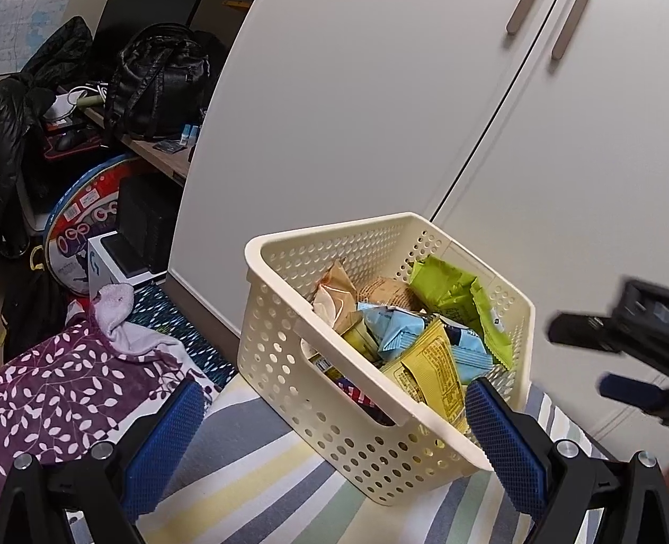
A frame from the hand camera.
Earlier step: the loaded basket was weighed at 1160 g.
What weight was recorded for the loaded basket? 1160 g
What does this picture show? A cream perforated basket full of colourful packets sits on a striped cloth in front of pale cabinet doors, with gripper fingers on either side and a cluttered corner behind.
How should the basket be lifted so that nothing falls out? Hold it firmly by the rim on opposite sides and keep it level.
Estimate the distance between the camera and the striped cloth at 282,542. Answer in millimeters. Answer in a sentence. Looking through the camera, the striped cloth at 282,542 is about 112 millimeters away.
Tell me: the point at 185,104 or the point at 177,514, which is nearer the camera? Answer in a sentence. Comparing the point at 185,104 with the point at 177,514, the nearer to the camera is the point at 177,514.
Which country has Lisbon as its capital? Portugal
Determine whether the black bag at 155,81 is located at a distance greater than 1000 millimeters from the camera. no
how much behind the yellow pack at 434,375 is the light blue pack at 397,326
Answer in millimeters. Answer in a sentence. The depth gap between the yellow pack at 434,375 and the farther light blue pack at 397,326 is 31 millimeters.
